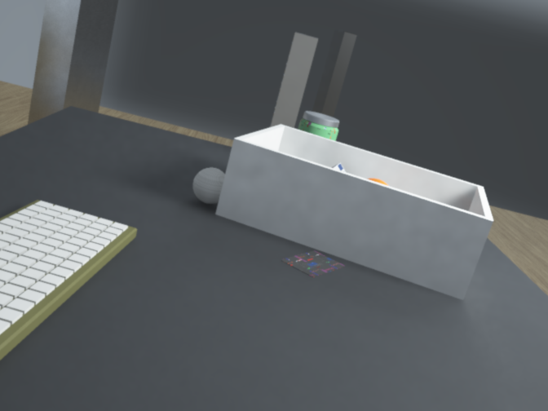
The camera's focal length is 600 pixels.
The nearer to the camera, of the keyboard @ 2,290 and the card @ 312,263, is the keyboard.
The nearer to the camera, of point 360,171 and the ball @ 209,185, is the ball @ 209,185.
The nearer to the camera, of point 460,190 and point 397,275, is point 397,275.
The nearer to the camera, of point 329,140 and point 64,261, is point 64,261.
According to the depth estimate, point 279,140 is 1111mm from the camera.
